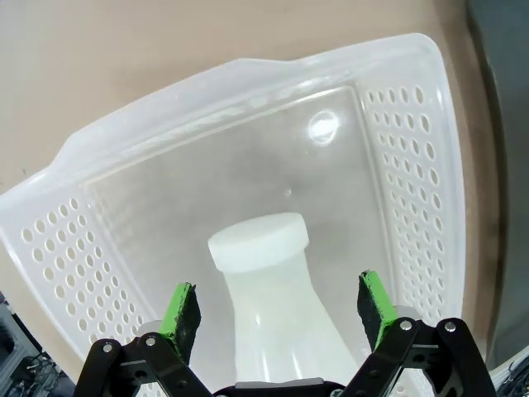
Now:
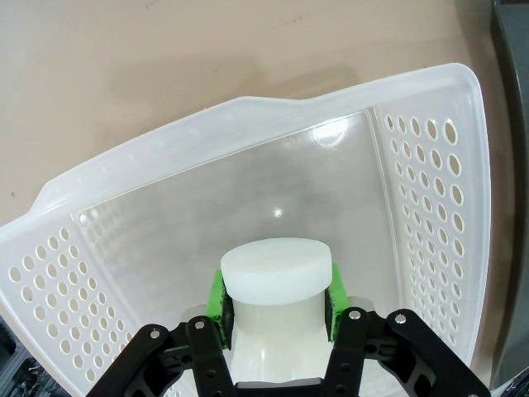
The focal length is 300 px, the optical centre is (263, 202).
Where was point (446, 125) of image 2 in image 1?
[416, 90]
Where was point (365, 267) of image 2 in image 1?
[355, 237]
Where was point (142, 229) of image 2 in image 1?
[148, 199]
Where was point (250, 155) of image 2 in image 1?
[248, 129]
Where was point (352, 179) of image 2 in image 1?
[340, 152]
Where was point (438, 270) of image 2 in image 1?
[421, 231]
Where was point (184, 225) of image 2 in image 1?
[187, 195]
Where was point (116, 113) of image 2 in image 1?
[128, 93]
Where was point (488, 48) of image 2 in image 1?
[465, 36]
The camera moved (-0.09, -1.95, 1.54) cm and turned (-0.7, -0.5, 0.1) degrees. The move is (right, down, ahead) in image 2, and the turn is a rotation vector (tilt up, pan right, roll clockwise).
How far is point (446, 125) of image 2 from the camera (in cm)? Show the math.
In image 1: (416, 90)
Lens distortion: too large to triangulate
Estimated depth ≈ 8.8 cm
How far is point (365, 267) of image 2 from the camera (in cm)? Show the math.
In image 1: (355, 237)
Lens distortion: too large to triangulate
Estimated depth ≈ 17.5 cm
